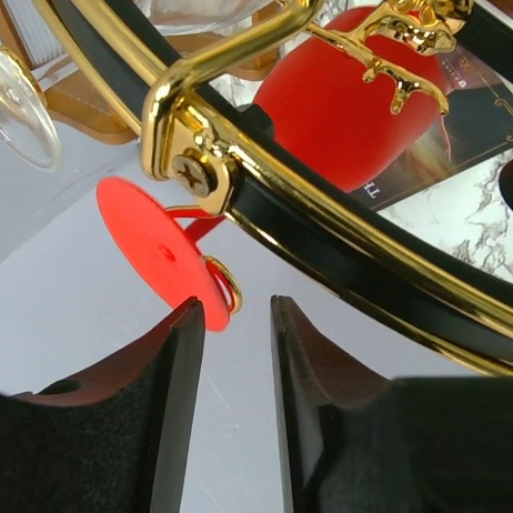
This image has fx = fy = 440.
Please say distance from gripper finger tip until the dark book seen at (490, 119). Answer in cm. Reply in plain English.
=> Roughly 27.1 centimetres.
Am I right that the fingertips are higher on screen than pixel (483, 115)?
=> No.
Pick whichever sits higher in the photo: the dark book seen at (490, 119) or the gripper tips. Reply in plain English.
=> The dark book seen at (490, 119) is higher in the photo.
